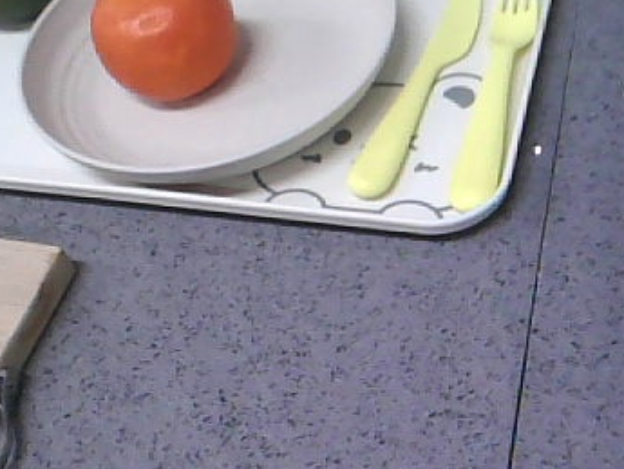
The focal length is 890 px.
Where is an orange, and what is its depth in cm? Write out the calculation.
Pixel: (163, 29)
Edge pixels: (91, 30), (236, 30)
Size in pixels = 236 - 91 = 145 px
True size ≈ 7.1 cm
Distance from the camera = focal length * true size / size in pixels = 890 * 7.1 / 145 = 43.6 cm
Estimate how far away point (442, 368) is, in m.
0.362
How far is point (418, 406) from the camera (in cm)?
35.3
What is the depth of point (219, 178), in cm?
42.2
